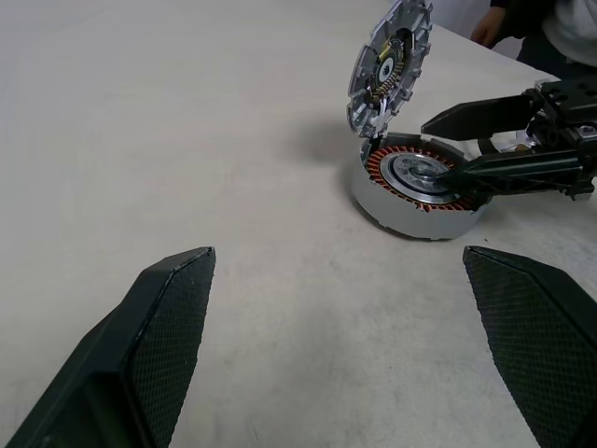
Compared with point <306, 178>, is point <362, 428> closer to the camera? Yes
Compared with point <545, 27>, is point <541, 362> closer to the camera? Yes
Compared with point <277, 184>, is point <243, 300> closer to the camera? Yes
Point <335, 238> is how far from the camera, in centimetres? 18.6 cm
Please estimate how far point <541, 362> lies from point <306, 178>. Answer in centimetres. 16.1 cm
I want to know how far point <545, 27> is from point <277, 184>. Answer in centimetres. 104.5 cm
